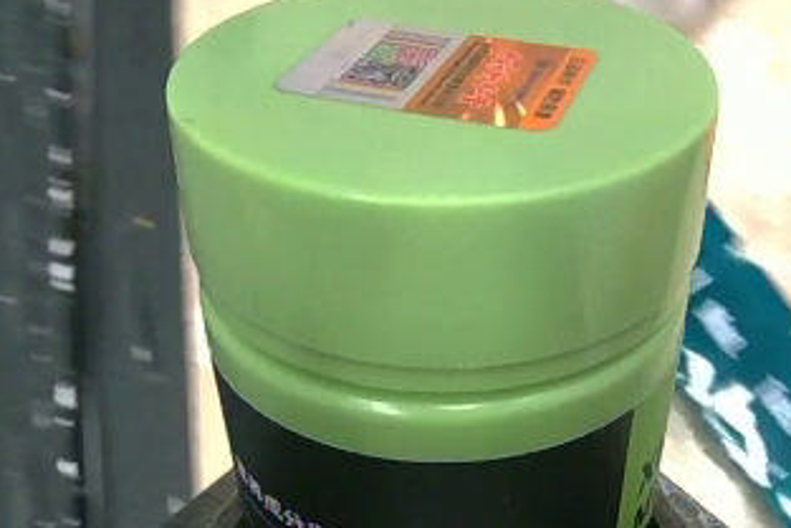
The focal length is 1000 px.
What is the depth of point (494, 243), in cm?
7.4
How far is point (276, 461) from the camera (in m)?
0.096
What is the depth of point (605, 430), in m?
0.093
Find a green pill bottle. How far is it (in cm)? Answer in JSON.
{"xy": [446, 175], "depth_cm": 7.4}
